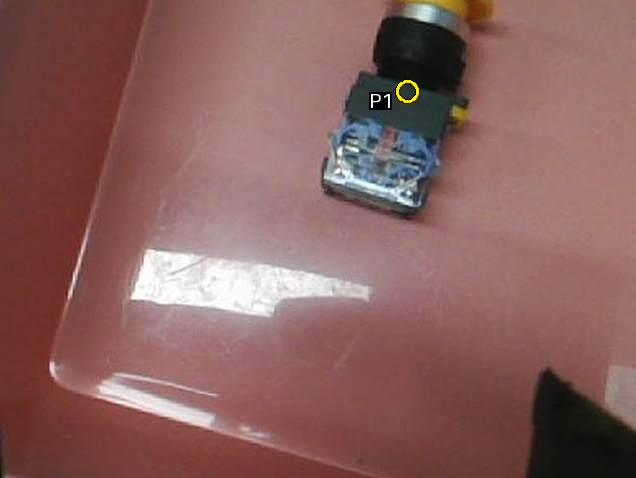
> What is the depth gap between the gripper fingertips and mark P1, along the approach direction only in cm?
about 17.2 cm
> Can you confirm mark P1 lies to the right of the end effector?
yes
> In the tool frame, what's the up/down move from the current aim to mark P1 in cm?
up: 2.2 cm
